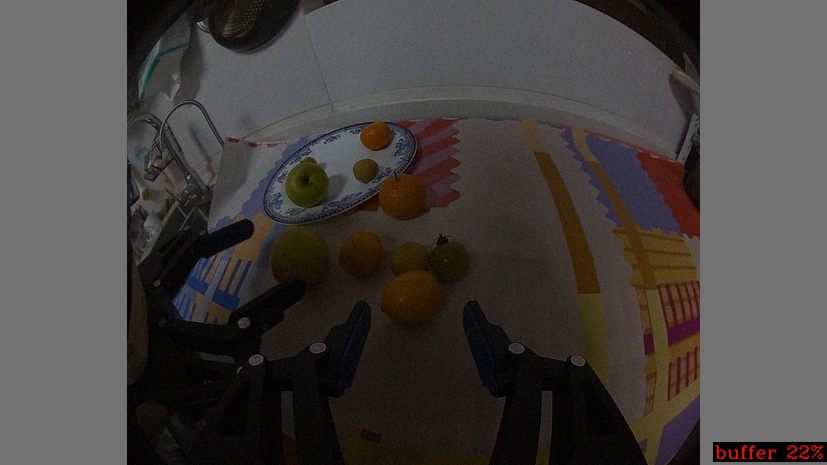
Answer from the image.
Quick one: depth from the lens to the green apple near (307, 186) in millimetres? 197
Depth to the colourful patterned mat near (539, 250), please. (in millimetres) 159
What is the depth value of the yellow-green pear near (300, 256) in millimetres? 139
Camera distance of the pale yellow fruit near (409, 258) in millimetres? 148
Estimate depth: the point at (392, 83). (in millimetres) 272
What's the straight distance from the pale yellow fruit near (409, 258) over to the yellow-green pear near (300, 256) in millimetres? 77
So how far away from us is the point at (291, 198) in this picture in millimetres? 202
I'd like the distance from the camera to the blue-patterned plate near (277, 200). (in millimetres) 236
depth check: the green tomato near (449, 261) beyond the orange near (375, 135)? No
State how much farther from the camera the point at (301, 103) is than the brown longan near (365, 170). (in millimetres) 82
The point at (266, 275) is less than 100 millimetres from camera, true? No
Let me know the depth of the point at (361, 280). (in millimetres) 166
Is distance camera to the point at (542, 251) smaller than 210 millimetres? Yes
